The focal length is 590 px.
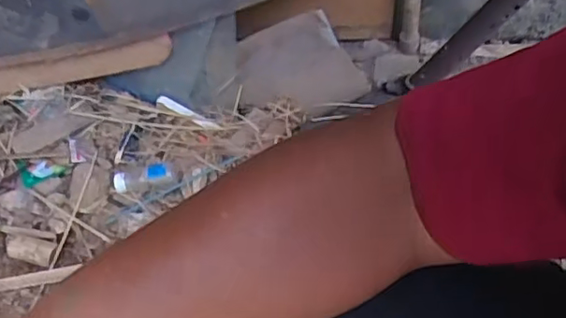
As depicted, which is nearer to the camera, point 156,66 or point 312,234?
point 312,234

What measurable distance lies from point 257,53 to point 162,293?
0.71 metres

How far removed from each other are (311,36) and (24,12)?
434 mm

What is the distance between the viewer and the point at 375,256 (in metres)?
0.35

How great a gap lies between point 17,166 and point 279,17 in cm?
49.0

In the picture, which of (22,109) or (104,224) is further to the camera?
(22,109)

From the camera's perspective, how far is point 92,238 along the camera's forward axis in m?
0.91

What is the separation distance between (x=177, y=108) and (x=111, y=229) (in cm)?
22.8

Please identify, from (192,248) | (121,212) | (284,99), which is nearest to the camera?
(192,248)

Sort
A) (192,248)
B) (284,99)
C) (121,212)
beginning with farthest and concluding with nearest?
(284,99) → (121,212) → (192,248)

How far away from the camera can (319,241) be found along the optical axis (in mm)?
334

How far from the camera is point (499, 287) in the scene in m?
0.36

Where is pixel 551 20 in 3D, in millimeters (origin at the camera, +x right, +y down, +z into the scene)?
(490, -253, 1077)

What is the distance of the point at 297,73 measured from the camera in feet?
3.30

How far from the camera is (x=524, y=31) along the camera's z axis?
3.551 ft

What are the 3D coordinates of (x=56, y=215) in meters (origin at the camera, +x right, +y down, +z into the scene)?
(-0.360, 0.090, 0.940)

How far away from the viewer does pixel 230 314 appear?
0.33m

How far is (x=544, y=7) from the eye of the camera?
1.05m

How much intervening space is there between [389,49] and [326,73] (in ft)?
0.51

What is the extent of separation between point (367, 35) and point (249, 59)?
24.7 centimetres

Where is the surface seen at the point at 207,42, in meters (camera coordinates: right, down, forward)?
(-0.120, -0.184, 0.940)

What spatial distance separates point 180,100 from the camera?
101.4 cm
